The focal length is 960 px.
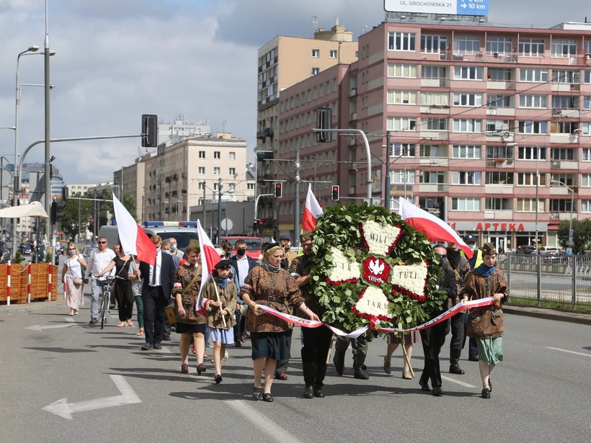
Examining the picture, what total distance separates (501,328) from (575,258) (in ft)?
48.1

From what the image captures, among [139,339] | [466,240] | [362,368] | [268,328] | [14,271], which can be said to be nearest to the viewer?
[268,328]

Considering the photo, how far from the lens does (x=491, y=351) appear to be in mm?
10600

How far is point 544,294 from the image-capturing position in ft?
87.2

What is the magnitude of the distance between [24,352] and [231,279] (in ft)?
14.6

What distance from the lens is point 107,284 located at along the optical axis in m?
20.3

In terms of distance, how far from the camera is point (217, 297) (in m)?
12.0

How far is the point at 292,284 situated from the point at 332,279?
51cm

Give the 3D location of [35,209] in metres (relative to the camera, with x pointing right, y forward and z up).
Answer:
(-7.37, 27.32, 0.35)

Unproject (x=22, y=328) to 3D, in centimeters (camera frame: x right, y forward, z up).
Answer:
(-565, 1994, -221)

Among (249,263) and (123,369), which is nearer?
(123,369)

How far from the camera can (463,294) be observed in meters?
11.0

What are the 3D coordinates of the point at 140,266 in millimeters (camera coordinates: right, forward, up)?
(-2592, 16064, -758)

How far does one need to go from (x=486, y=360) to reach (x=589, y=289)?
14.5 meters

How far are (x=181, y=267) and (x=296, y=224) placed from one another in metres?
36.6

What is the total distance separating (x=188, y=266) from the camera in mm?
12884

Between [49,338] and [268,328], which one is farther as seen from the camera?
[49,338]

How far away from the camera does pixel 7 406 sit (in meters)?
9.87

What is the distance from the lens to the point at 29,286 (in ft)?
88.2

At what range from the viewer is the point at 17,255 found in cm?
3410

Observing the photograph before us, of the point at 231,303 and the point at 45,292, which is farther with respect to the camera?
the point at 45,292

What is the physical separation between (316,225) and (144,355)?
16.3 feet

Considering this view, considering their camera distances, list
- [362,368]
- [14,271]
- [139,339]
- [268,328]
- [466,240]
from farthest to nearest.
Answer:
[14,271] > [139,339] > [466,240] > [362,368] > [268,328]
